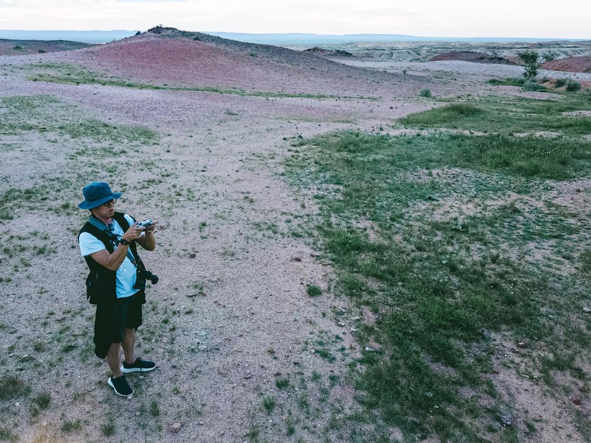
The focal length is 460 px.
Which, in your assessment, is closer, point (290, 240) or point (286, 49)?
point (290, 240)

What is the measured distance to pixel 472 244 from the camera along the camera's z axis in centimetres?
862

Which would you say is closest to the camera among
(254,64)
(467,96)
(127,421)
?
(127,421)

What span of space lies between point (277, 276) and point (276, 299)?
657 millimetres

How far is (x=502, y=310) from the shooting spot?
649cm

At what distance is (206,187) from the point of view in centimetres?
1125

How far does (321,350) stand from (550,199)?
821cm

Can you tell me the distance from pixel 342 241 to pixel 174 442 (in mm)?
4925

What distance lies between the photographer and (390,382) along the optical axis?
5.07m

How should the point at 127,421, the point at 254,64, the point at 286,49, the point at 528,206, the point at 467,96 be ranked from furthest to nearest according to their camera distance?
the point at 286,49 → the point at 254,64 → the point at 467,96 → the point at 528,206 → the point at 127,421

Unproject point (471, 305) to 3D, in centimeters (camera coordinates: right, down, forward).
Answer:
(253, 121, 657)

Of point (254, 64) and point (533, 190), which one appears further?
point (254, 64)

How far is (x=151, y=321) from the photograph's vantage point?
5.98 meters

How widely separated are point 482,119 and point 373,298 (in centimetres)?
1778

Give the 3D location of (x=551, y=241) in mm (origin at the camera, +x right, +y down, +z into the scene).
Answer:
(4939, 385, 8828)

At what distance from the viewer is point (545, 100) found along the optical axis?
29.8 meters

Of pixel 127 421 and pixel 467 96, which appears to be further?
pixel 467 96

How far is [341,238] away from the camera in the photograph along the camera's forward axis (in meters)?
8.55

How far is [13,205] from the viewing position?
9.45m

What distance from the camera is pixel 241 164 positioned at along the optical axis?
43.9ft

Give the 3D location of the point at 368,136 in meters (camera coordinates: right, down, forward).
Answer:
(2.77, -3.26, 17.41)

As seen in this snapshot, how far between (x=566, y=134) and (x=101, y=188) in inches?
755

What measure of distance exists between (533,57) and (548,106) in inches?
921
